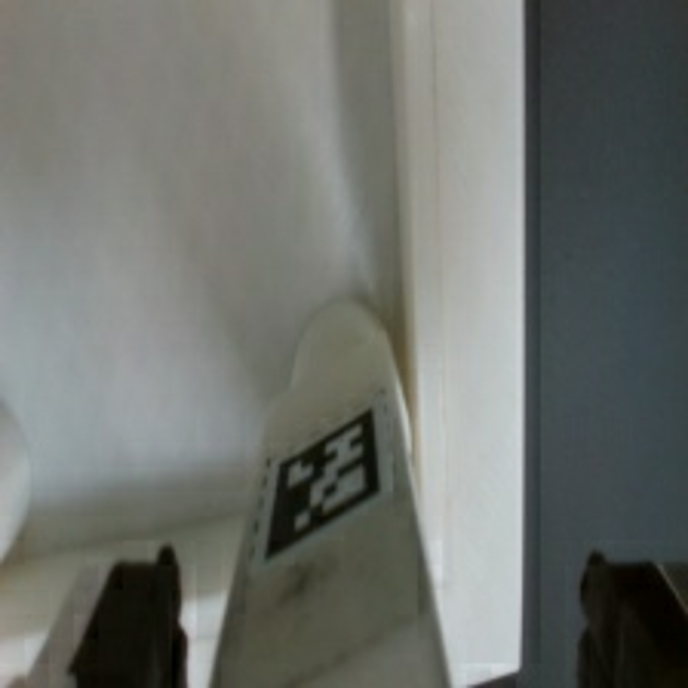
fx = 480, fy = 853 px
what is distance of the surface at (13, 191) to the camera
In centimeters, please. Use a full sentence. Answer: The surface at (13, 191) sits 13.8 cm from the camera.
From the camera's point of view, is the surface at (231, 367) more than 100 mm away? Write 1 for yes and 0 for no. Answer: 1
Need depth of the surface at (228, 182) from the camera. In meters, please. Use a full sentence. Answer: The camera sees the surface at (228, 182) at a depth of 0.140 m.
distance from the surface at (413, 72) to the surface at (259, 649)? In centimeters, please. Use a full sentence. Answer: The straight-line distance between the surface at (413, 72) and the surface at (259, 649) is 8.0 cm.
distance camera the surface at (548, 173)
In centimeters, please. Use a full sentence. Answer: The range from the camera to the surface at (548, 173) is 14.6 cm.
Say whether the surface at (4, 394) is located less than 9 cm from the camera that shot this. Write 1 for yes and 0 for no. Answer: 0
